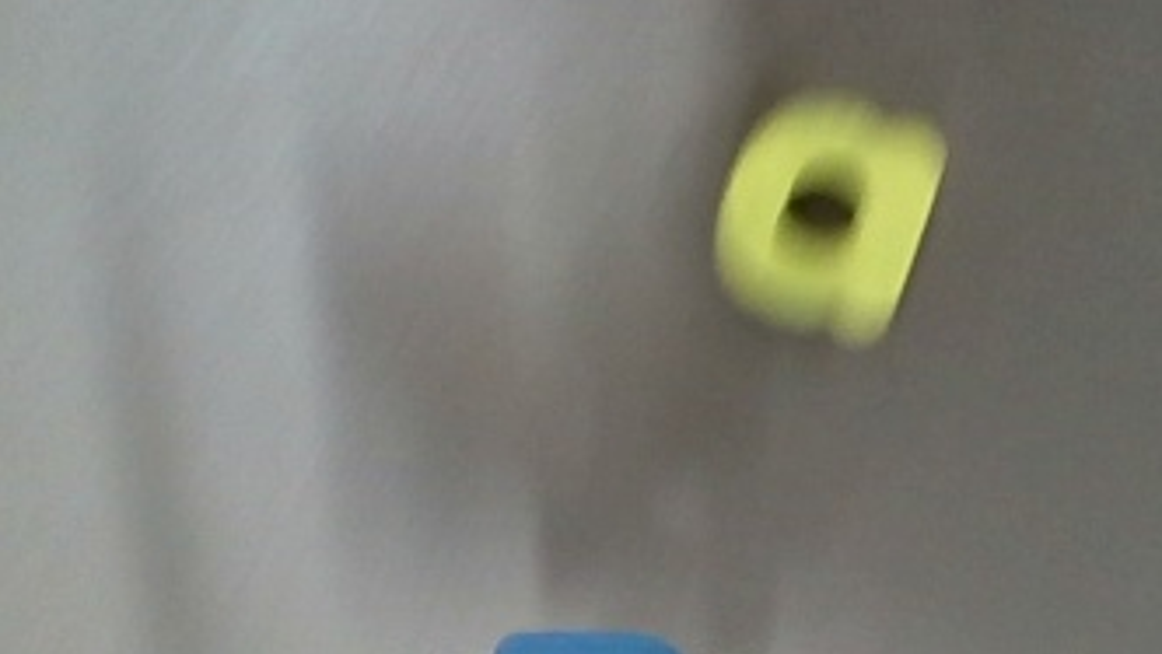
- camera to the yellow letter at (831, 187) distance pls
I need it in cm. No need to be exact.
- 17 cm.
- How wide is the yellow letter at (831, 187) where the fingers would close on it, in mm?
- 25 mm.
